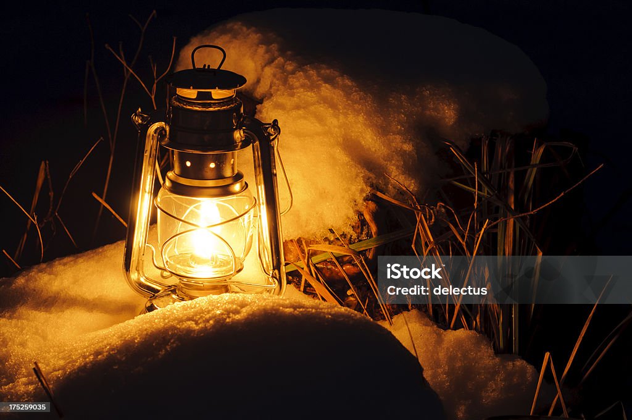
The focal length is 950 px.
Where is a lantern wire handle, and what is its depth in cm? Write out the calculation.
Location: (282, 172)
Opposite edges: (277, 126), (289, 210)
Size in the image = sqrt((289 - 277)^2 + (210 - 126)^2) = 85 px
True size ≈ 8.9 cm
Depth = focal length * true size / size in the image = 950 * 8.9 / 85 = 99.5 cm
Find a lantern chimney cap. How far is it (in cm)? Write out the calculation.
Location: (207, 75)
Opposite edges: (169, 75), (245, 78)
Size in the image = sqrt((245 - 169)^2 + (78 - 75)^2) = 76 px
True size ≈ 7.1 cm
Depth = focal length * true size / size in the image = 950 * 7.1 / 76 = 88.8 cm
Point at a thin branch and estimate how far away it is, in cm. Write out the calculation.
Location: (547, 204)
Opposite edges: (489, 228), (602, 167)
Size in the image = sqrt((602 - 489)^2 + (228 - 167)^2) = 128 px
True size ≈ 12.0 cm
Depth = focal length * true size / size in the image = 950 * 12.0 / 128 = 89.1 cm
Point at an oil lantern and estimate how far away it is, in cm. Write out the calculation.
Location: (203, 194)
Opposite edges: (202, 295), (209, 45)
Size in the image = sqrt((209 - 202)^2 + (295 - 45)^2) = 250 px
True size ≈ 25.0 cm
Depth = focal length * true size / size in the image = 950 * 25.0 / 250 = 95.0 cm
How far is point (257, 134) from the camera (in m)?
0.928
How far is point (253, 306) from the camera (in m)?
0.827
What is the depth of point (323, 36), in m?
1.102
